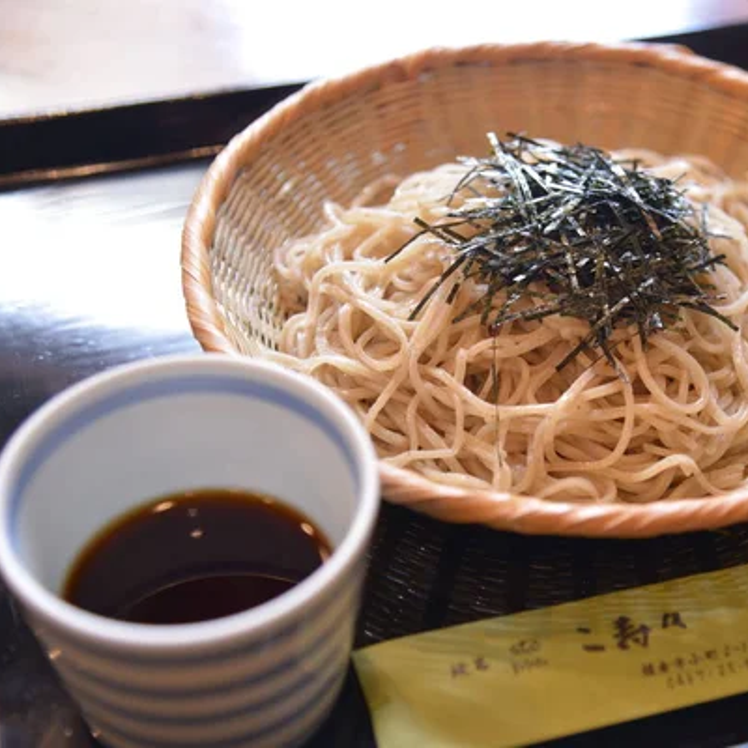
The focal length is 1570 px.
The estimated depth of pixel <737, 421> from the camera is 43cm.
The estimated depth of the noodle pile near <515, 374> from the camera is 43cm.
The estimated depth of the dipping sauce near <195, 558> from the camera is 36cm.
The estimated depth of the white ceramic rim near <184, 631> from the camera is 31cm.
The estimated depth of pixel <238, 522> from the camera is 37cm.
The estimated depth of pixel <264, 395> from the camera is 35cm.
